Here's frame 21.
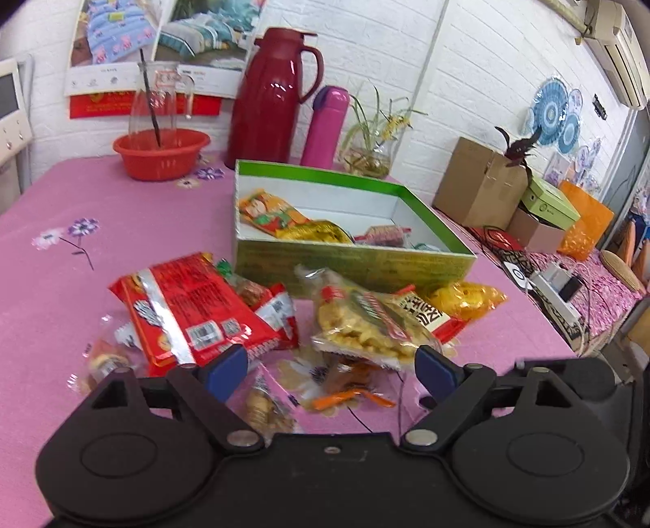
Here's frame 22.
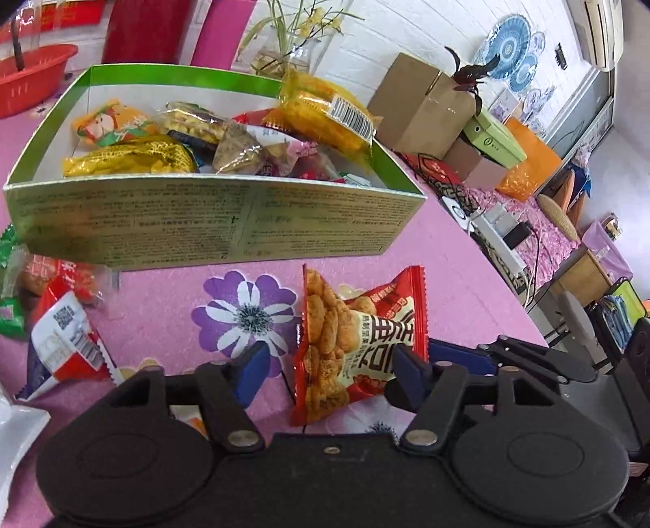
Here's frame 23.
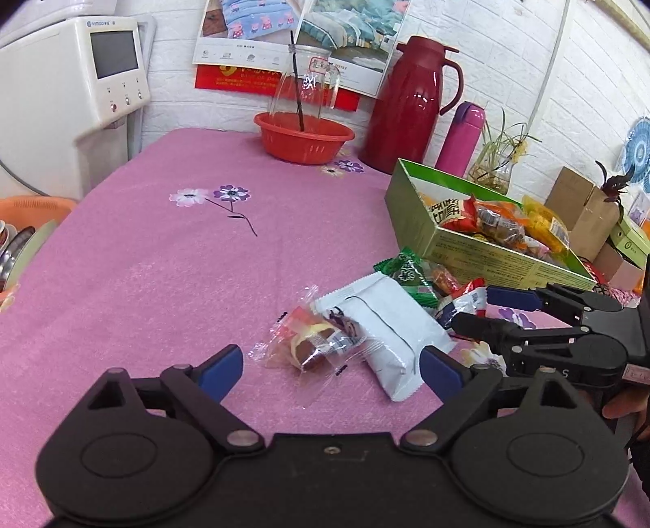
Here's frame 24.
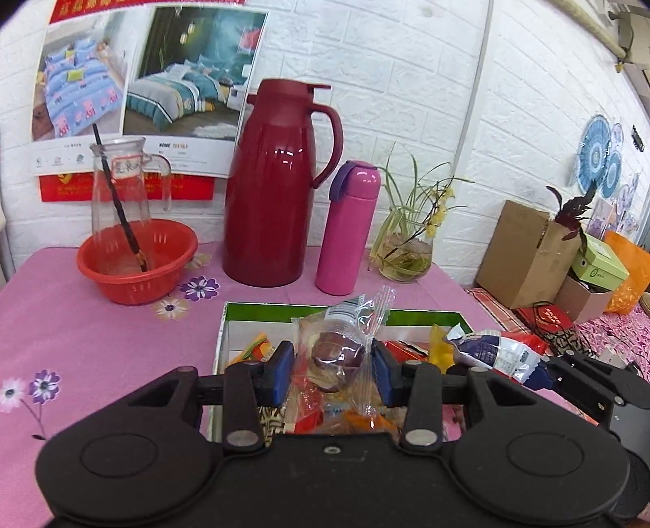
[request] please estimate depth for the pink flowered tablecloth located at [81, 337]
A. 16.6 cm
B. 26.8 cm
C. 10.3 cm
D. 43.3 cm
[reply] B.
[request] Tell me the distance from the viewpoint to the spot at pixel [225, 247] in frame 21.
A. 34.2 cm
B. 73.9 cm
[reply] A.
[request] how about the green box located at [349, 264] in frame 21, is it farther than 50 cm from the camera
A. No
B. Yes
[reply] A.
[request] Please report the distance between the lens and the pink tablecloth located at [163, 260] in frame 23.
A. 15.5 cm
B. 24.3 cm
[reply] B.
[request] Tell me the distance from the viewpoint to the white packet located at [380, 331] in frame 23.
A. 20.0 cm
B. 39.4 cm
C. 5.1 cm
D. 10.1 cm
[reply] A.
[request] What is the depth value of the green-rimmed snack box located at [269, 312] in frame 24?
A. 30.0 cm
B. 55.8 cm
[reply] A.
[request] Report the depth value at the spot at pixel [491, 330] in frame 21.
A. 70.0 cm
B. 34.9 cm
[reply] B.
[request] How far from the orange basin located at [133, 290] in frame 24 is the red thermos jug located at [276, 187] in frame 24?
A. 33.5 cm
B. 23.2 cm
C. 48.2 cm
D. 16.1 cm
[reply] B.
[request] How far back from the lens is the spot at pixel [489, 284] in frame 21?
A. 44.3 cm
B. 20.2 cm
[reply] A.
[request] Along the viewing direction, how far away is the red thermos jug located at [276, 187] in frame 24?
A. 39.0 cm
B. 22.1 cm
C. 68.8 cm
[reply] A.
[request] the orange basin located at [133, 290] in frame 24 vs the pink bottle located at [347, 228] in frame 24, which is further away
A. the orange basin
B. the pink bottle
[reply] B.
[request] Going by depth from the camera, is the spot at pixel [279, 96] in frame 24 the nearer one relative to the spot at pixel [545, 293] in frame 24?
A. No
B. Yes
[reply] B.
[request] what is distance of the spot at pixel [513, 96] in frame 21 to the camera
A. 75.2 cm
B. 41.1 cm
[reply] A.
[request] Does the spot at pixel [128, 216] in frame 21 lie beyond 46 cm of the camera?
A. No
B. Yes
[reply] A.
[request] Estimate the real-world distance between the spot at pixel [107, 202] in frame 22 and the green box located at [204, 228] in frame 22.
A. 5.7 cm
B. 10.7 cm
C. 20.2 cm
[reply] A.
